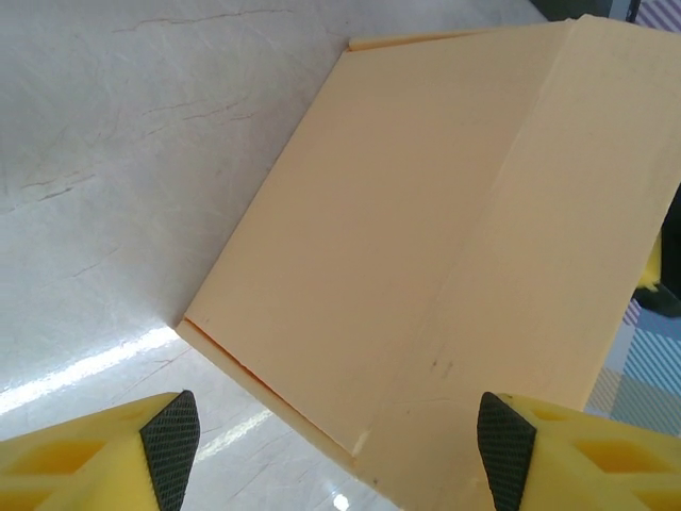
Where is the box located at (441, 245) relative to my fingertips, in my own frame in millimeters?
right 29, up 23 and forward 39
